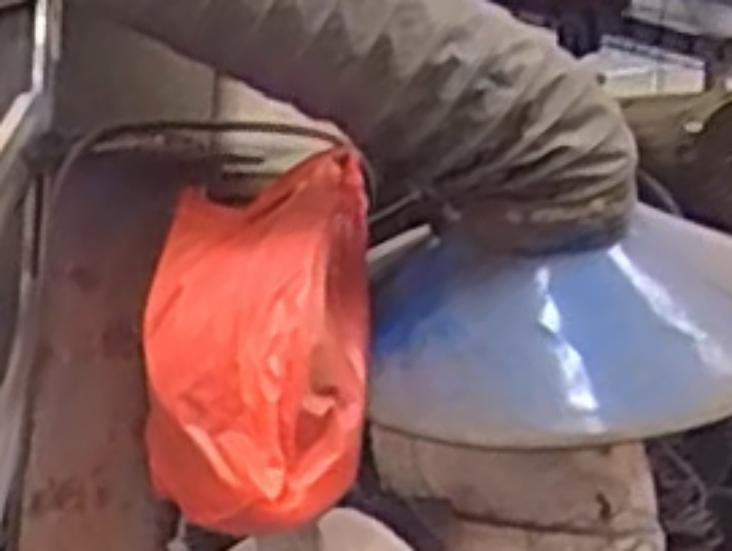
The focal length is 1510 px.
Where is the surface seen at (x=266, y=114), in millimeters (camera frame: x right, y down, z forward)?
(-96, -154, 1447)

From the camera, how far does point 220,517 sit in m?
1.287

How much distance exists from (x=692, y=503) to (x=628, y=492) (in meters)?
1.483

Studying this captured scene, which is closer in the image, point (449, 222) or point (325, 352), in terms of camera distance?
point (325, 352)

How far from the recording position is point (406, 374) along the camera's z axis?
1.305 metres

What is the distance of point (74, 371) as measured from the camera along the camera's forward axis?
4.389 ft

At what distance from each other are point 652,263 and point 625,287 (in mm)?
33

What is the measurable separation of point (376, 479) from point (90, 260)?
1.148 ft

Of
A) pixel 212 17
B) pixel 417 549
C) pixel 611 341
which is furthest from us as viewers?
pixel 417 549

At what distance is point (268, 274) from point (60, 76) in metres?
0.261

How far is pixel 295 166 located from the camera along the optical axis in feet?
4.618

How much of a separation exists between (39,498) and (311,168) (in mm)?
390

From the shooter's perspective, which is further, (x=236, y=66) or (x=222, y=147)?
(x=222, y=147)

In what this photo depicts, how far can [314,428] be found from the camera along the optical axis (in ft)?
3.969

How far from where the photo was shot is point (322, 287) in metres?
1.261

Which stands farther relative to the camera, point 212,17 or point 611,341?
point 611,341

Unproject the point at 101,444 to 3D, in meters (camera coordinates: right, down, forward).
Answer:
(-0.242, 0.154, 1.361)

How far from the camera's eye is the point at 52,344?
1338mm

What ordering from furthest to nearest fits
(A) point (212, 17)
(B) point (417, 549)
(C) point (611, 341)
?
(B) point (417, 549)
(C) point (611, 341)
(A) point (212, 17)

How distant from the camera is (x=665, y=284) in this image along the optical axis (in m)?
1.363

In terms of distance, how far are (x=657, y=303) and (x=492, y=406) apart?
0.228 m

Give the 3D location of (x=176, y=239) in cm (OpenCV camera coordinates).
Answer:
(-16.5, -3.2, 131.3)

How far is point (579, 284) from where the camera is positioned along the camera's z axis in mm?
1370
